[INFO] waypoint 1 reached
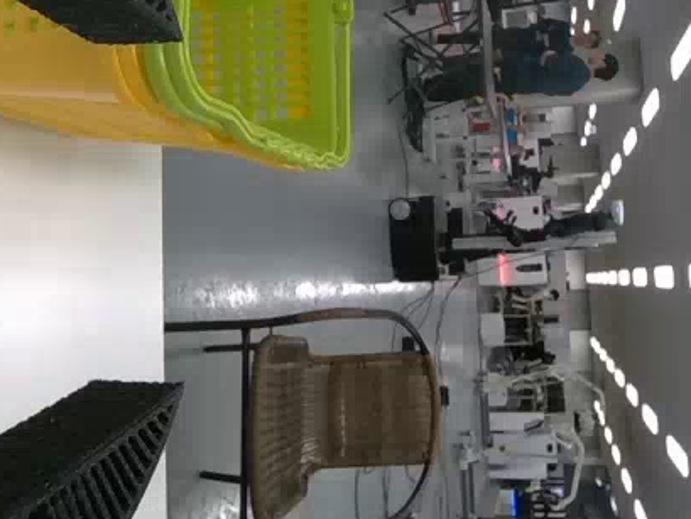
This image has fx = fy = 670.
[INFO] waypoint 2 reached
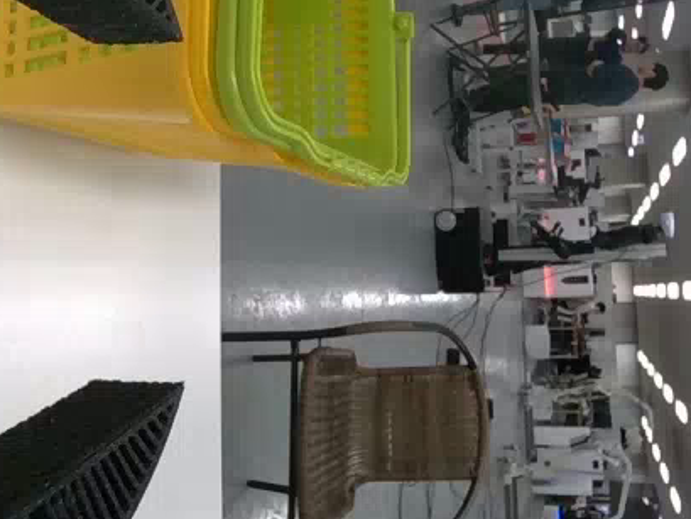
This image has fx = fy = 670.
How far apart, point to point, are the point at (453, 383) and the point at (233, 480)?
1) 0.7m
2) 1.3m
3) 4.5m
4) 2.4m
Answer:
1
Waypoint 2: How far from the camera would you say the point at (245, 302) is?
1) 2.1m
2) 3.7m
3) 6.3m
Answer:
1
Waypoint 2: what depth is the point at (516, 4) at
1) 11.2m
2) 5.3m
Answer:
2
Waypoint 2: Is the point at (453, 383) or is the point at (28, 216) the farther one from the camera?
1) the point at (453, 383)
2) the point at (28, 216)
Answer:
1
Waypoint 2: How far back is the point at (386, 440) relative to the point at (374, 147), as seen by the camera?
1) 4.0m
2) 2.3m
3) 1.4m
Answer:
3
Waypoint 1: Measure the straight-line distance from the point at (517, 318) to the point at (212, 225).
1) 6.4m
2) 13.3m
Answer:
1
